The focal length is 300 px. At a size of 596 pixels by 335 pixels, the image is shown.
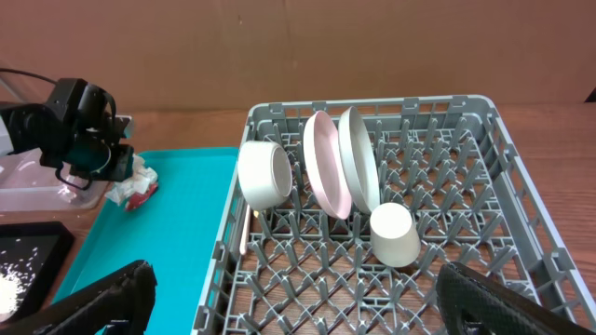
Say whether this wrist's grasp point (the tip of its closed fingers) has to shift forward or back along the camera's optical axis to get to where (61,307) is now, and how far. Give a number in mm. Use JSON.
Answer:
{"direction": "back", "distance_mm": 32}

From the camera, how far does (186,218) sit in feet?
2.018

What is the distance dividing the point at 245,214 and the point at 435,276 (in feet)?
1.072

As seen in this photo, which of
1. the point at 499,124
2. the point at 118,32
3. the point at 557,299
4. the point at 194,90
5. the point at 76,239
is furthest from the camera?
the point at 194,90

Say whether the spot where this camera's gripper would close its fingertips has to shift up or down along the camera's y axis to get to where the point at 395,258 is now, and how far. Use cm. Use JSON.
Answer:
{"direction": "down", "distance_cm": 10.0}

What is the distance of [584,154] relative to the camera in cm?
59.3

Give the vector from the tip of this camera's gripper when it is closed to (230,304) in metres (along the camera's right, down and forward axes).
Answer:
(-0.100, 0.180, 0.370)

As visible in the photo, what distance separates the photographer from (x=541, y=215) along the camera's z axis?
43.3 cm

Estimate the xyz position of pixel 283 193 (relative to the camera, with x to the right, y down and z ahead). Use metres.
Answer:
(-0.018, 0.043, 0.480)

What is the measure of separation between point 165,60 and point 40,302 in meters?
0.564

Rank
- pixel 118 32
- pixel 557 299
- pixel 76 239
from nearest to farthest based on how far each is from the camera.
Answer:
pixel 557 299 → pixel 76 239 → pixel 118 32

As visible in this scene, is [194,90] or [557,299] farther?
[194,90]

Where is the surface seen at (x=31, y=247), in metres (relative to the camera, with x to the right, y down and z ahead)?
(-0.545, 0.167, 0.617)

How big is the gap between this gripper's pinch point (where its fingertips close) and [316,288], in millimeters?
417

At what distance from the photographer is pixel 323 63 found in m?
0.692

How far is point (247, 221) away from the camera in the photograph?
1.769 feet

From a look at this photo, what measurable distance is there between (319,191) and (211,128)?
457 mm

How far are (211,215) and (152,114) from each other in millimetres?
418

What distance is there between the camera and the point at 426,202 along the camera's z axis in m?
0.552

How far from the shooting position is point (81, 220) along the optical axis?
0.647 m

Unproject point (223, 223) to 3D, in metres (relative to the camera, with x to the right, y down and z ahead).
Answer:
(-0.113, 0.091, 0.478)

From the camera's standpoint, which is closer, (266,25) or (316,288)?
(316,288)

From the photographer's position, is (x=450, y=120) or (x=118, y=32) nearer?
(x=450, y=120)

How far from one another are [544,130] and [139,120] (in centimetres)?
99.6

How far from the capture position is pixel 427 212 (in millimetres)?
544

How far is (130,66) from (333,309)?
0.746m

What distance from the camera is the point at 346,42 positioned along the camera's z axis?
25.46 inches
